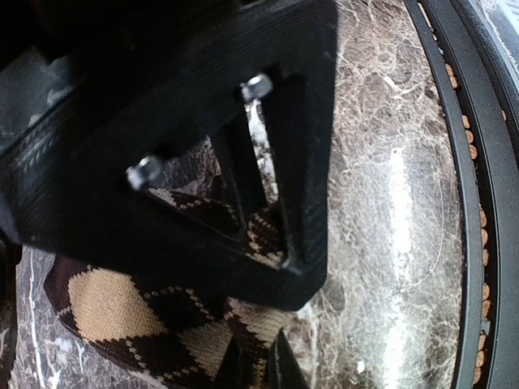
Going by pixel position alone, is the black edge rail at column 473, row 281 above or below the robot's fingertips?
In the image, the black edge rail at column 473, row 281 is above the robot's fingertips.
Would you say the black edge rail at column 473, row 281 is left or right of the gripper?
Going by the photo, right.
